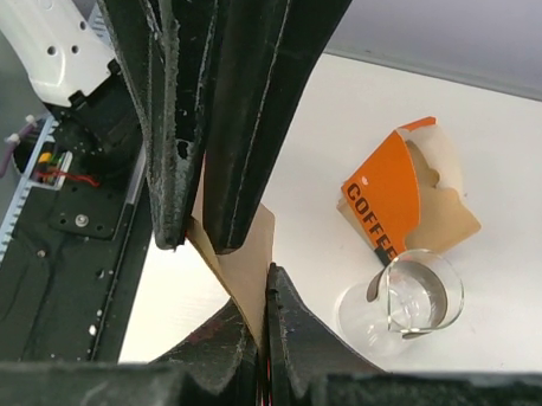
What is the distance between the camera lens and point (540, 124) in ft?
2.227

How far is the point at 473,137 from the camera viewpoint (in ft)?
2.133

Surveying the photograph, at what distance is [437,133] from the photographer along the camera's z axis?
0.490m

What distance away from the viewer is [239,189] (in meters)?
0.092

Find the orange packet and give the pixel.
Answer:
(386, 189)

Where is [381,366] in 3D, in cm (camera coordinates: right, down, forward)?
(12.1, 17.8, 49.8)

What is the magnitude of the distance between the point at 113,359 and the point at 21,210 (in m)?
0.194

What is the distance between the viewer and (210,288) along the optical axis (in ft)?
1.664

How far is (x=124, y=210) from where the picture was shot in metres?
0.528

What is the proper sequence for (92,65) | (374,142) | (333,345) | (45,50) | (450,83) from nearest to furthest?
(333,345) → (45,50) → (92,65) → (374,142) → (450,83)

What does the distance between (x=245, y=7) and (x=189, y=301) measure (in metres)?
0.447

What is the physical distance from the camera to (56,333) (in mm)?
462

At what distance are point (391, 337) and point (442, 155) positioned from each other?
0.208 metres

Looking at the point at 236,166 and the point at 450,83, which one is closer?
the point at 236,166

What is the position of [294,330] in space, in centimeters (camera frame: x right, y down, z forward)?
(0.5, 2.5, 9.2)

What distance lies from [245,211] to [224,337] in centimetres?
2.5

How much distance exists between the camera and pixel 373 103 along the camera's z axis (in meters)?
0.650

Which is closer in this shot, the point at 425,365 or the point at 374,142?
the point at 425,365
